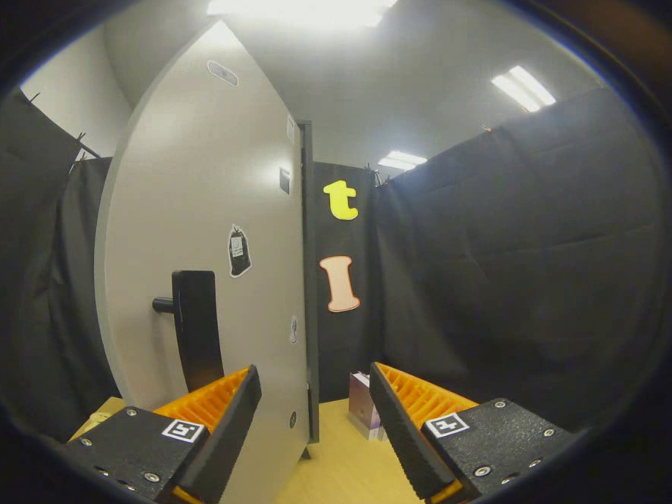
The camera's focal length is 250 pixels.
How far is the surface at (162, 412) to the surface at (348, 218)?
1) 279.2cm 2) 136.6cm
2

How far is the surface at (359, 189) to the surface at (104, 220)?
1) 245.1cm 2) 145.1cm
2

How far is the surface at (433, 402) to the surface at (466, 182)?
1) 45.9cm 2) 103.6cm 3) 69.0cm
2

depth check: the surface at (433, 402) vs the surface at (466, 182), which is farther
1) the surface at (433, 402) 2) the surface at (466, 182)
2

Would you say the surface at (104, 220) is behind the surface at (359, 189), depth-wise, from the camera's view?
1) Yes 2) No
2

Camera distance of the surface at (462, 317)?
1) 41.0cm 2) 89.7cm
2

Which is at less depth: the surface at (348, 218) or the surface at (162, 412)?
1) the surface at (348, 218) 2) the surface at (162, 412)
2

